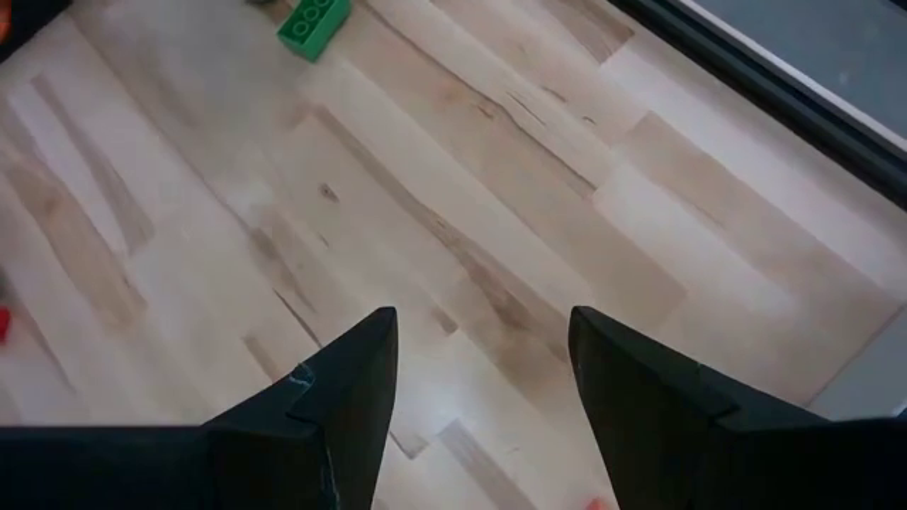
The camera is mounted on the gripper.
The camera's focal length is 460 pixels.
In the wrist camera view, aligning the jaws with the green block takes a move of 134 millimetres to the left and 98 millimetres up.
In the pointing direction, the distance still to close between the jaws and the green block is 343 millimetres.
